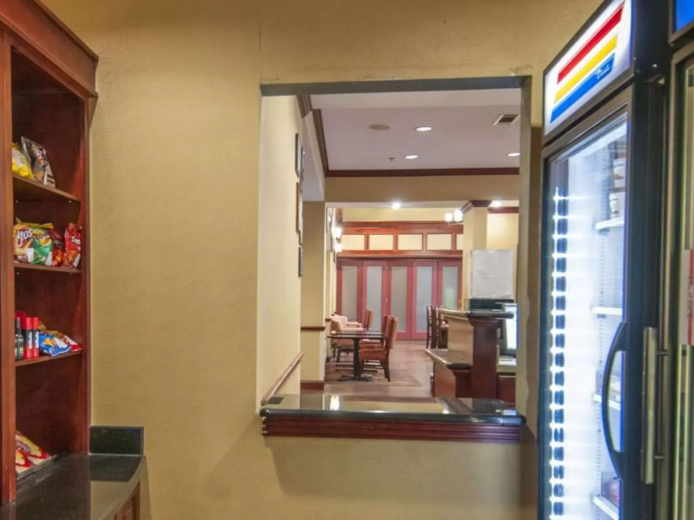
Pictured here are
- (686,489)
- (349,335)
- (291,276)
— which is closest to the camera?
(686,489)

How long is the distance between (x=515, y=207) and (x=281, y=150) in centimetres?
831

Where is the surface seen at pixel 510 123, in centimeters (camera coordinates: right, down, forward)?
(141, -117, 547)

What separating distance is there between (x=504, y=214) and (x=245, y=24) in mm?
8909

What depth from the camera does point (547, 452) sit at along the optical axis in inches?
87.2

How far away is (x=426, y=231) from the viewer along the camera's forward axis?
15204 mm

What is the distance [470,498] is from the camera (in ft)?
7.82

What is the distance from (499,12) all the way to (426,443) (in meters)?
1.75

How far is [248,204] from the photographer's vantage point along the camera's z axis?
2.44 meters

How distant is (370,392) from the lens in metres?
7.67

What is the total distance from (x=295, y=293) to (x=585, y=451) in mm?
2612

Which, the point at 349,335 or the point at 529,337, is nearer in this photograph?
the point at 529,337

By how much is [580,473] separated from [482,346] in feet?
8.19

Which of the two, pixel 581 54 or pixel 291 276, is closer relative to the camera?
pixel 581 54

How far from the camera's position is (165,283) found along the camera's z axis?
2408mm

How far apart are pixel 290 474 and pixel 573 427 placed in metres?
1.11

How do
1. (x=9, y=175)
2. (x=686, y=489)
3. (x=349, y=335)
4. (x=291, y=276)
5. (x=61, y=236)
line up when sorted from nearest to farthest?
1. (x=686, y=489)
2. (x=9, y=175)
3. (x=61, y=236)
4. (x=291, y=276)
5. (x=349, y=335)

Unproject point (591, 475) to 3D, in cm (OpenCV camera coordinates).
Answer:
(87, 78, 213)

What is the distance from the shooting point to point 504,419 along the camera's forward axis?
238 centimetres

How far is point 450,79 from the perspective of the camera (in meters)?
2.50

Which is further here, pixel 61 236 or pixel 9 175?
pixel 61 236

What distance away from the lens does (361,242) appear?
1546 cm

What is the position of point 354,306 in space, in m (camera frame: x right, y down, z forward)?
(0.16, 1.28, 15.70)
